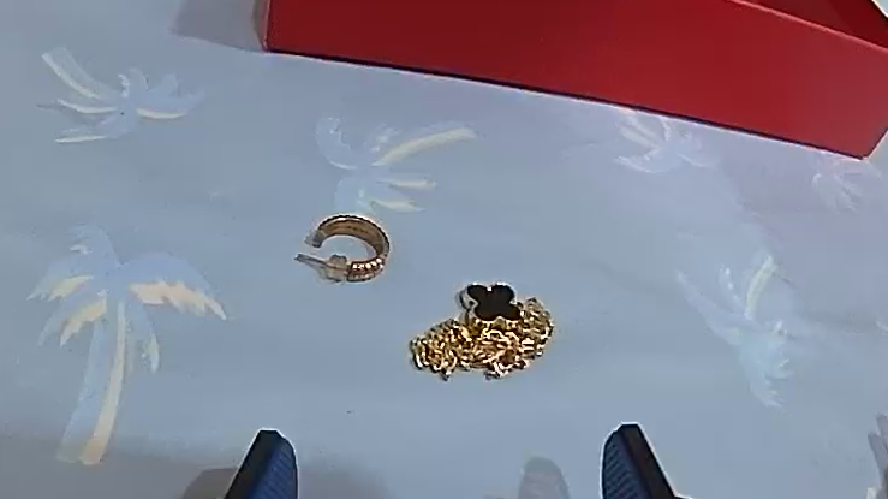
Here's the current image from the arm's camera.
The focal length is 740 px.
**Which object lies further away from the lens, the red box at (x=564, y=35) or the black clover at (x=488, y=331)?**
the red box

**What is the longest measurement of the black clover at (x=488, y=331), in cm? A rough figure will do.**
~3 centimeters

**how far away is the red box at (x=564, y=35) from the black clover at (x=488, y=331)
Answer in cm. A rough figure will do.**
~11 centimeters

